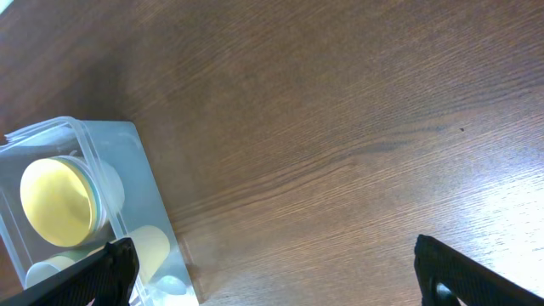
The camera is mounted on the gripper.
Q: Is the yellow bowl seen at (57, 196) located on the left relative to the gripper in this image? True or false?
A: true
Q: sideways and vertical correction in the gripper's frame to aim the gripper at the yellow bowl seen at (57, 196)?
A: left: 27.8 cm, down: 13.0 cm
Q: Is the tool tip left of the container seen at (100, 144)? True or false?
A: false
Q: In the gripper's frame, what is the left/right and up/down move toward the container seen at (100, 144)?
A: left: 19.3 cm, down: 5.0 cm
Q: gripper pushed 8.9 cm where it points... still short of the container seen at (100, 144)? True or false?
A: true
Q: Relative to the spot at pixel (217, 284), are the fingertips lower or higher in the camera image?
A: higher
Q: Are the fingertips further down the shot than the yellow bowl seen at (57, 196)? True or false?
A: true
